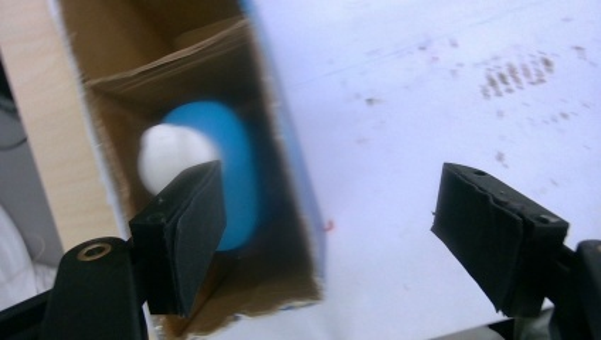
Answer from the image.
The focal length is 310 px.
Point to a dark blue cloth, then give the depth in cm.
Not visible
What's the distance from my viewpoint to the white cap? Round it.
Approx. 13 centimetres
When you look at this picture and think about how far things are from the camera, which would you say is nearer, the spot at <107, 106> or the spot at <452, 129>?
The spot at <107, 106>
